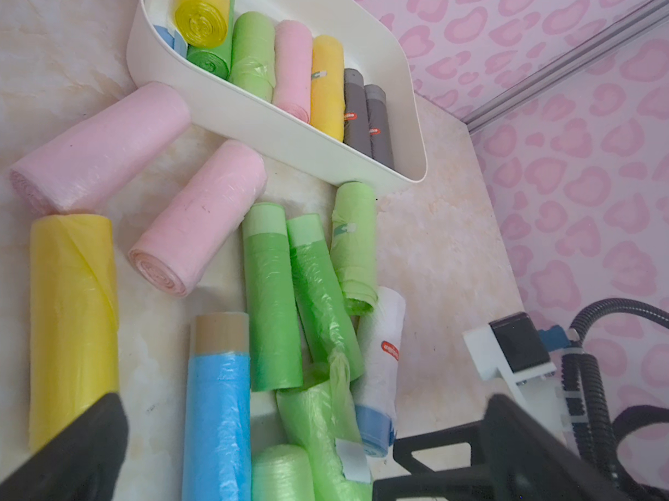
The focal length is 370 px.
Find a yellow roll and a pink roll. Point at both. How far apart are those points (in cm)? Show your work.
Yellow roll: pixel (73, 260), depth ~ 21.4 cm
Pink roll: pixel (73, 171), depth ~ 23.2 cm
Difference across the image ~ 5.1 cm
Depth difference = 23.2 - 21.4 = 1.8 cm
Distance = sqrt(difference across the image**2 + depth difference**2) = sqrt(5.1**2 + 1.8**2) = 5.4 cm
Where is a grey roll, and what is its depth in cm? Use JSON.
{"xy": [356, 119], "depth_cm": 47.1}
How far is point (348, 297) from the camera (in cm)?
35.0
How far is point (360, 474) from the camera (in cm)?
27.5
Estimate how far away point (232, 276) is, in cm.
32.5
